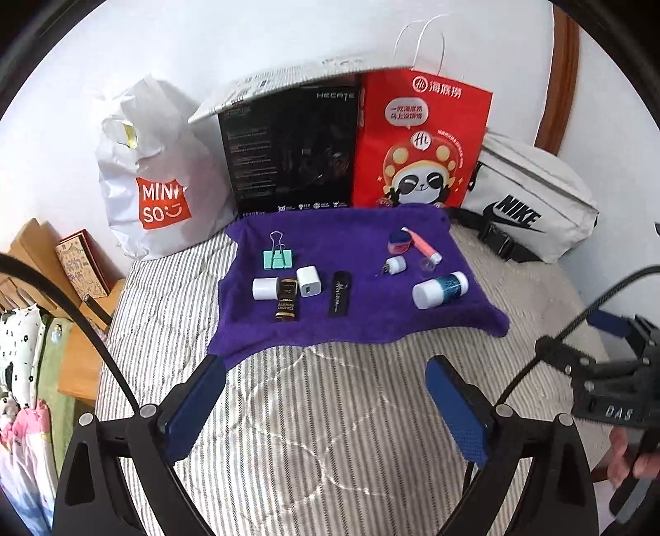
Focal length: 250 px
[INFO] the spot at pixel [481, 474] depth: 43 millimeters
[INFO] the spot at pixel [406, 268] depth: 368 millimeters
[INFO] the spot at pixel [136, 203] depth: 292 millimeters
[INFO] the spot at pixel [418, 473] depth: 198 millimeters
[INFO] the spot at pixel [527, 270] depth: 379 millimeters
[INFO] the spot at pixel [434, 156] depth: 361 millimeters
